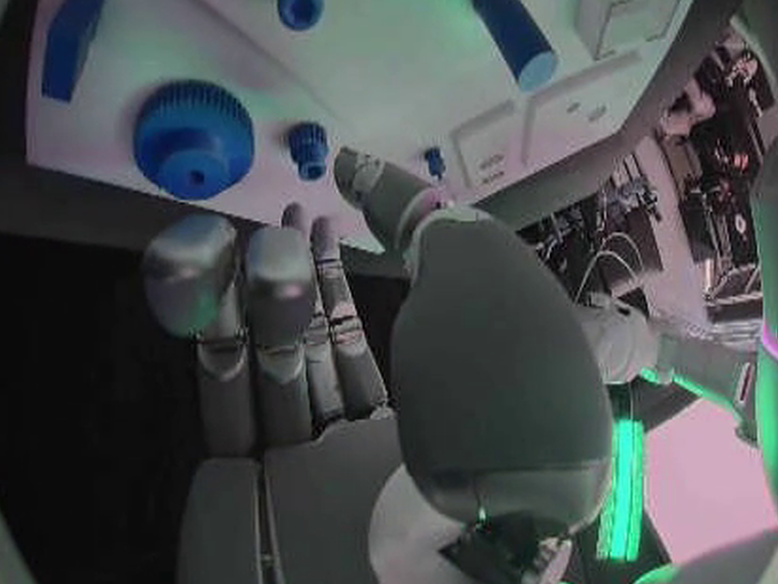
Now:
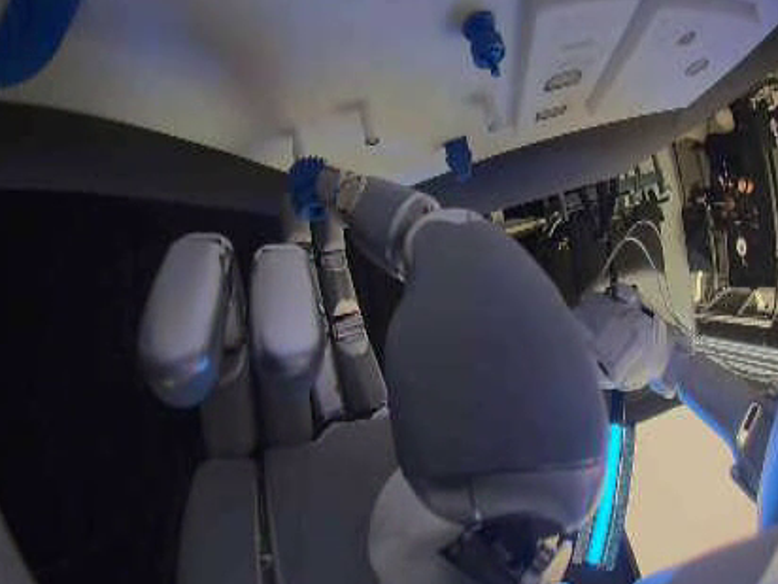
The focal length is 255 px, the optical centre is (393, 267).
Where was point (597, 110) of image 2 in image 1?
[533, 162]
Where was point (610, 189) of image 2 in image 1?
[592, 206]
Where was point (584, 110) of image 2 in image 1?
[521, 166]
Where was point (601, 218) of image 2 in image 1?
[587, 233]
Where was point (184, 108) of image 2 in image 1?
[274, 210]
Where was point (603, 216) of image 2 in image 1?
[588, 231]
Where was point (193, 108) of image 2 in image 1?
[279, 210]
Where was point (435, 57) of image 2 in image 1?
[410, 170]
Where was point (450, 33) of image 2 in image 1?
[416, 159]
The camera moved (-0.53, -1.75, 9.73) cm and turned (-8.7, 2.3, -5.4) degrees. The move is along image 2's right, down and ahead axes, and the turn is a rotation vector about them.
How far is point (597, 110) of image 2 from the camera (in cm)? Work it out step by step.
In image 1: (533, 162)
Lens distortion: too large to triangulate
Depth ~ 15.6 cm
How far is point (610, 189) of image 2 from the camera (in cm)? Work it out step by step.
In image 1: (592, 206)
Lens distortion: too large to triangulate
Depth ~ 60.9 cm
